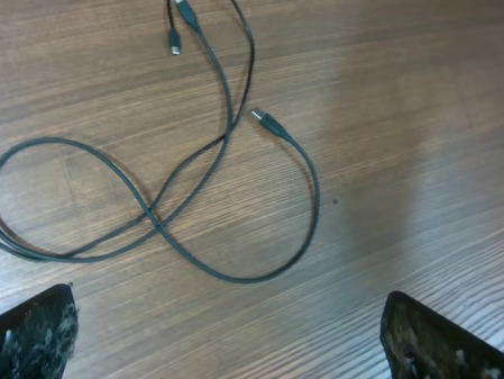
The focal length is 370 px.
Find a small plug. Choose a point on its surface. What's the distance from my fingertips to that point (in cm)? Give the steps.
Where the fingertips would meet: at (230, 306), depth ≈ 9.5 cm
Small plug: at (269, 124), depth ≈ 37.7 cm
Forward = object depth − fingertip depth = 37.7 − 9.5 = 28.2 cm
Right of the fingertips ≈ 3.8 cm
Down from the fingertips ≈ -8.9 cm
Straight-line distance = √(forward² + right² + down²) = √(28.2² + 3.8² + (-8.9)²) = 29.8 cm
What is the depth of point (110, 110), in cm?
33.9
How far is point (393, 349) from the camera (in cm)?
9.0
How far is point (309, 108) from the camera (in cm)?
40.2
